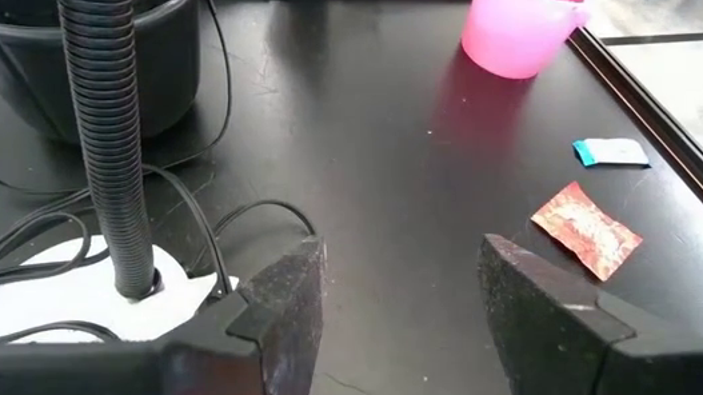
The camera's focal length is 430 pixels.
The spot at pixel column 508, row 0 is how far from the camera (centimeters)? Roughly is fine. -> approximately 46 centimeters
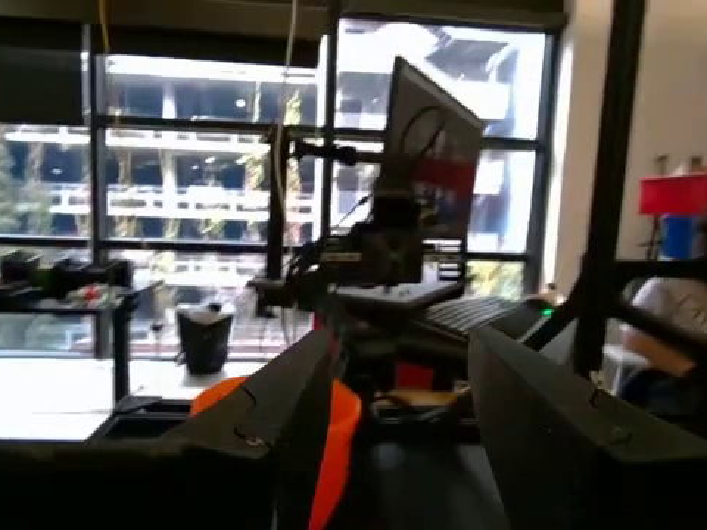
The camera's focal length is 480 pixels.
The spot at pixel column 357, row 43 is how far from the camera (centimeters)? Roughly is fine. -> approximately 344 centimeters
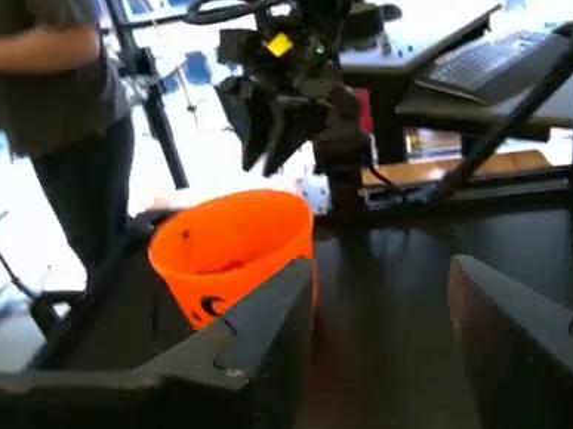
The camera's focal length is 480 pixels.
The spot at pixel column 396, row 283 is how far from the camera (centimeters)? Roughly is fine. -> approximately 60 centimeters
